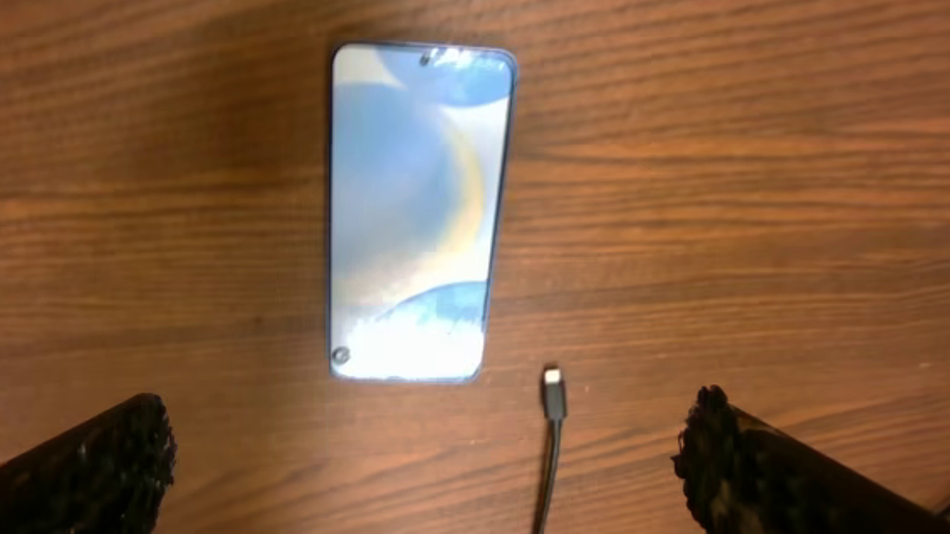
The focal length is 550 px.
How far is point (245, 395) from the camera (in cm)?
27.5
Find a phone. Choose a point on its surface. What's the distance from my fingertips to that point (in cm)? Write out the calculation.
Where the fingertips would meet: pixel (432, 426), depth ≈ 9.5 cm
Phone: pixel (423, 96), depth ≈ 22.0 cm
Ahead = object depth - fingertip depth = 22.0 - 9.5 = 12.5 cm
Right of the fingertips ≈ -0.5 cm
Down from the fingertips ≈ -8.9 cm
Straight-line distance = sqrt(ahead^2 + right^2 + down^2) = sqrt(12.5^2 + (-0.5)^2 + (-8.9)^2) = 15.4 cm
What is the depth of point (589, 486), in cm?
31.8
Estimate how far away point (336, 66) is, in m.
0.214
